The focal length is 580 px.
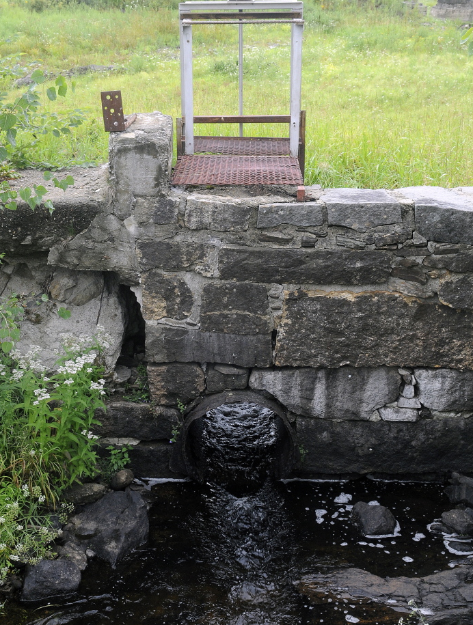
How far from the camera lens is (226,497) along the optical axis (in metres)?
4.51

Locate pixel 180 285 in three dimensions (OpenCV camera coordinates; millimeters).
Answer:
(-400, -192, 4146)

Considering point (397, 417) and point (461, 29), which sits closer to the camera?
point (397, 417)

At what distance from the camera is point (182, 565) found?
12.6 ft

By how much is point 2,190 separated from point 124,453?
2.16 metres

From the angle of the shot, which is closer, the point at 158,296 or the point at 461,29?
the point at 158,296

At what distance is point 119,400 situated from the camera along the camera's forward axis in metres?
4.46

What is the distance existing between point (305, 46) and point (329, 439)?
8.36 meters

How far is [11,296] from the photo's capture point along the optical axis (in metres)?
3.70

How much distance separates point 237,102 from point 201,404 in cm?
427

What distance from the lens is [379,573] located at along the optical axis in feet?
12.4

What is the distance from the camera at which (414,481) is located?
4.69 m

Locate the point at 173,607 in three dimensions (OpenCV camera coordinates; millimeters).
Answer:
(-378, 1785, 3511)

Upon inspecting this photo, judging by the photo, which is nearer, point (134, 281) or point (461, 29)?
point (134, 281)

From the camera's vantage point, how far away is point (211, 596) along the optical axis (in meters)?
3.60

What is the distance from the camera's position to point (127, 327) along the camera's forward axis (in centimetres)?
485

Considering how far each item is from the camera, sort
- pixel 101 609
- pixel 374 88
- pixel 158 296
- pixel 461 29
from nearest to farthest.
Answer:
pixel 101 609
pixel 158 296
pixel 374 88
pixel 461 29

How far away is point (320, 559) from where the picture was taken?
12.8 feet

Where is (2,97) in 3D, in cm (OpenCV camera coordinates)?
(-181, -167, 444)

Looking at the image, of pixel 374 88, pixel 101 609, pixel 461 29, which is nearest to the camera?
pixel 101 609

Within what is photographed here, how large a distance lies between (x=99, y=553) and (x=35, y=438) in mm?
879

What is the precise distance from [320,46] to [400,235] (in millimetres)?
7774

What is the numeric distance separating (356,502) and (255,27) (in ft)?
35.3
